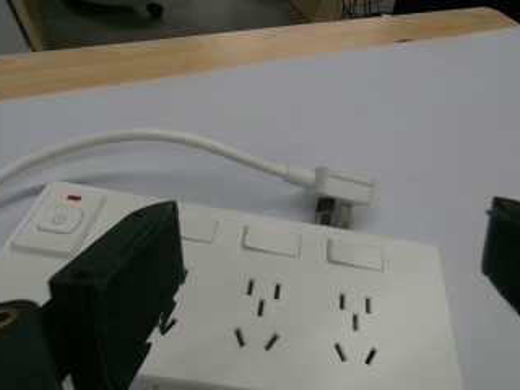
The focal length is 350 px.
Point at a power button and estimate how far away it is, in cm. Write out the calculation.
Position in the image: (59, 218)
Endpoints: (40, 217), (80, 222)
Span in pixels = sqrt((80 - 40)^2 + (222 - 217)^2) = 40 px
Real span ≈ 1.9 cm
Distance from the camera = focal length * real span / span in pixels = 350 * 1.9 / 40 = 16.6 cm
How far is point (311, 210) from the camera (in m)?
0.231
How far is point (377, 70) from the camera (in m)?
0.355
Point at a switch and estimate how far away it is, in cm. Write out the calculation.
Position in the image: (350, 254)
Endpoints: (326, 249), (382, 260)
Span in pixels = sqrt((382 - 326)^2 + (260 - 249)^2) = 57 px
Real span ≈ 3.0 cm
Distance from the camera = focal length * real span / span in pixels = 350 * 3.0 / 57 = 18.4 cm
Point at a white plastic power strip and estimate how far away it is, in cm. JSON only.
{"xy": [311, 311], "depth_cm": 16.3}
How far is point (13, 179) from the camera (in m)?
0.210
